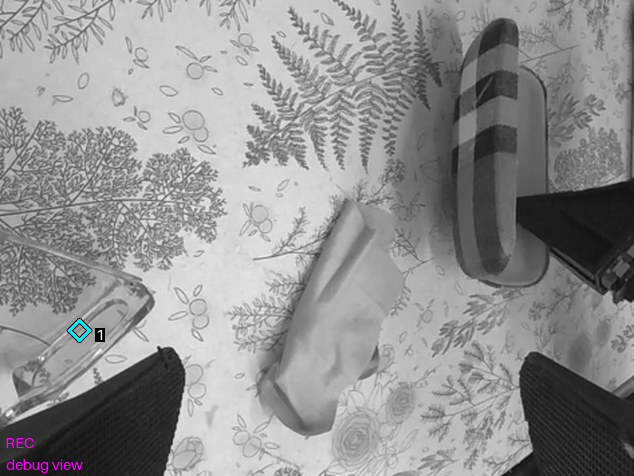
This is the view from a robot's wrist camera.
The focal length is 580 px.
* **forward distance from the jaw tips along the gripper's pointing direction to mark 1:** 3 inches.
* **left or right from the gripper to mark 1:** Left.
